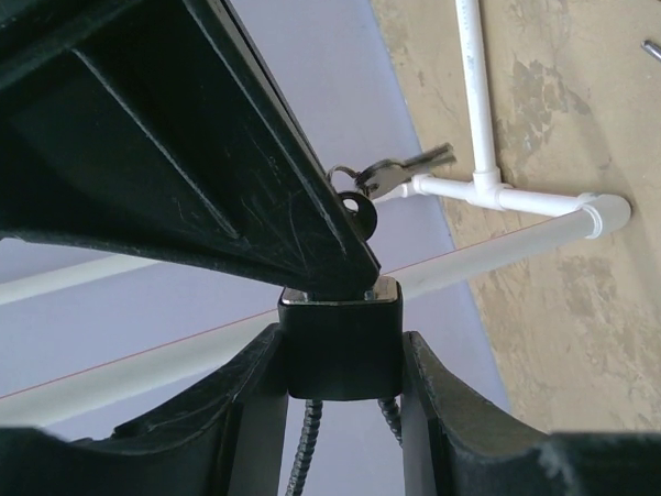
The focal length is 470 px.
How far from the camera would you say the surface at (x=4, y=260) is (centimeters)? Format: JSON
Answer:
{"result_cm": 64}
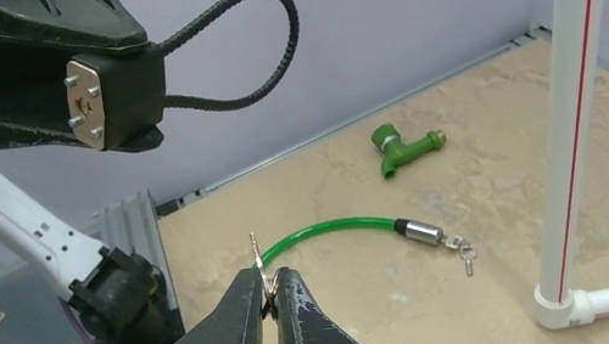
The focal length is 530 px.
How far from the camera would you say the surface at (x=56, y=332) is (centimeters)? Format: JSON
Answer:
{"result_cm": 69}
